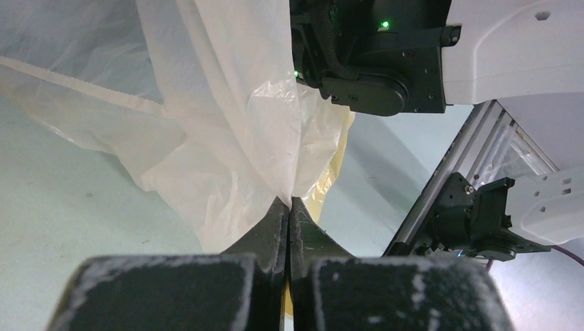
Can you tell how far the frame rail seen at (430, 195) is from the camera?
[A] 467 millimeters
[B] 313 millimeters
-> A
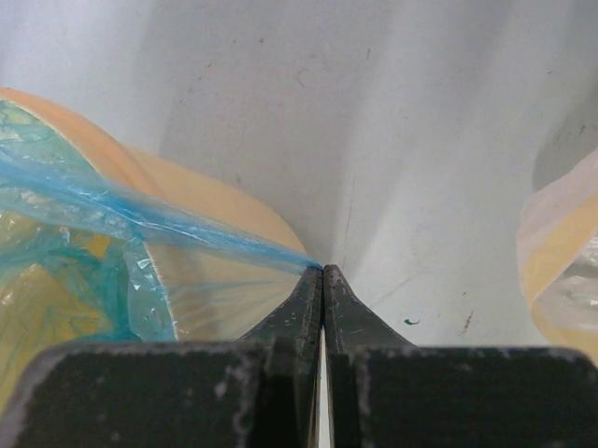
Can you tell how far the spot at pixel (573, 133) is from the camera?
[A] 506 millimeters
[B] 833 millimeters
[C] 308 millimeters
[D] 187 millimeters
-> C
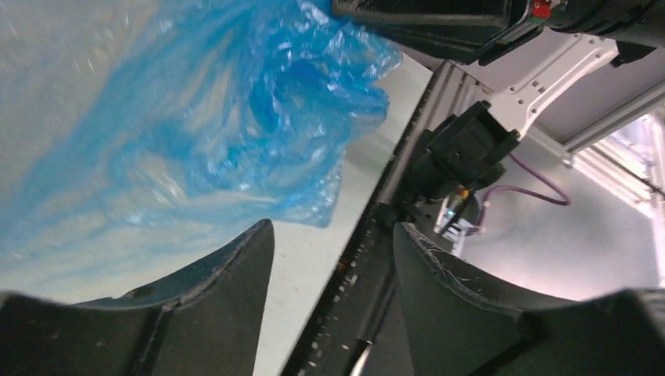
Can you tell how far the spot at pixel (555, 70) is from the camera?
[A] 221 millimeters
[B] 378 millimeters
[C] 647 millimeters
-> B
